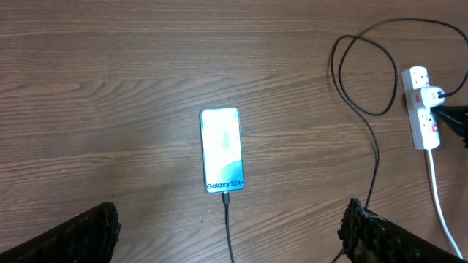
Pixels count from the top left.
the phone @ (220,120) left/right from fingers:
Left by 2.7 centimetres.
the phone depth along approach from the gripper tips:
34.8 centimetres.
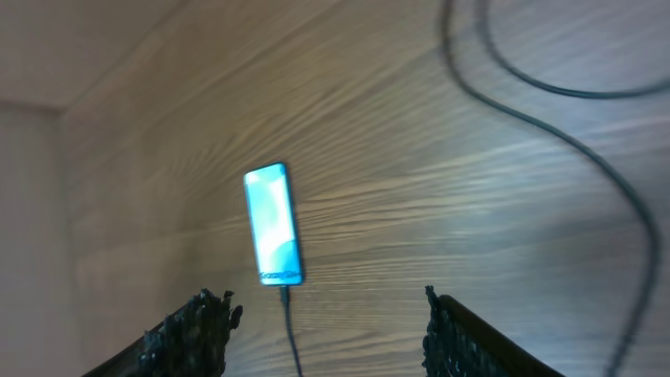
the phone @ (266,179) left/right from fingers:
Left by 8.9 centimetres.
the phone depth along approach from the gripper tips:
34.4 centimetres.
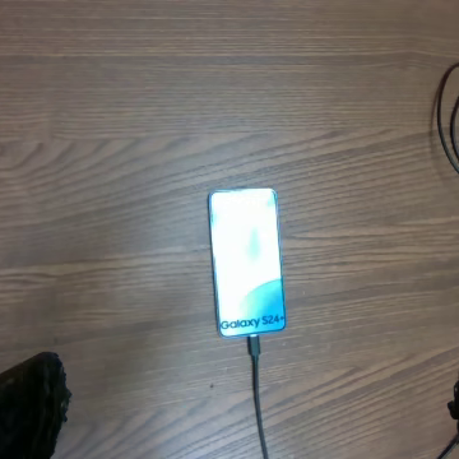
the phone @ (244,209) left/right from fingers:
Left by 2.7 centimetres.
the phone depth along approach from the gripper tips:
34.8 centimetres.
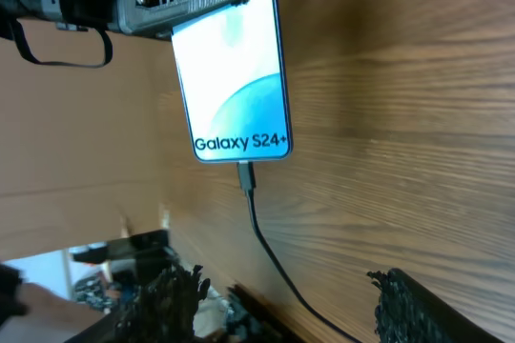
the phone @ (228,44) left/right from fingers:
Left by 4.2 centimetres.
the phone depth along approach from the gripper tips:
14.2 centimetres.
